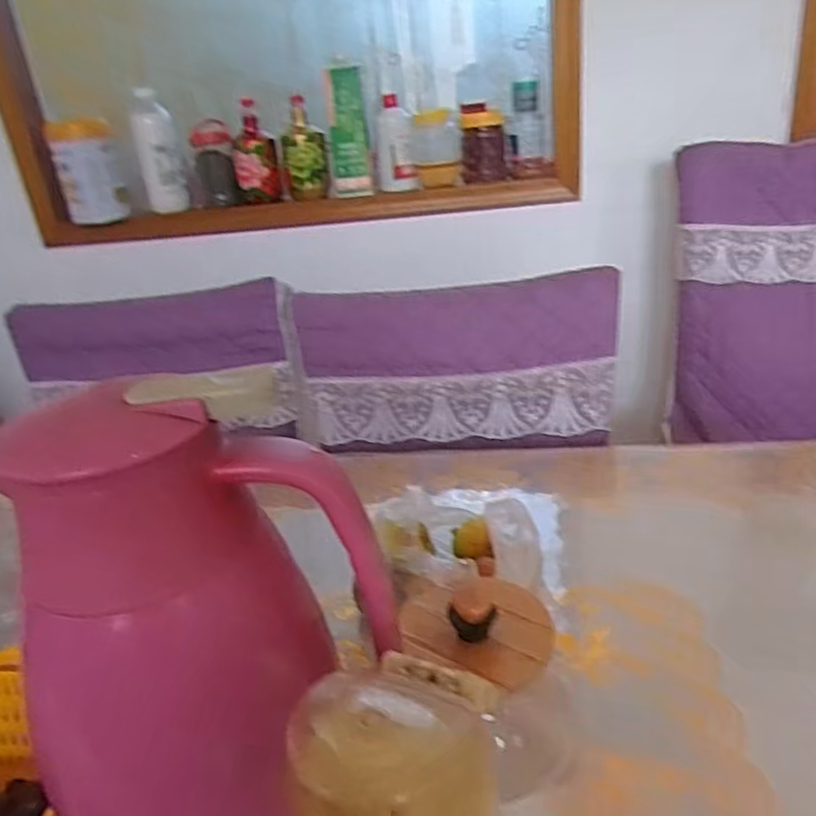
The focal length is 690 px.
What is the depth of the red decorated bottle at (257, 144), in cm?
142.1
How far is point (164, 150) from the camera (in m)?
1.42
